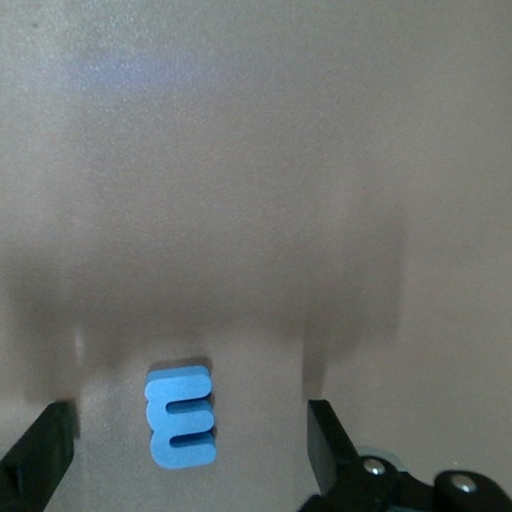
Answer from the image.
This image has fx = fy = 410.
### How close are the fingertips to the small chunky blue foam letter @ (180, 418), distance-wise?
19 millimeters

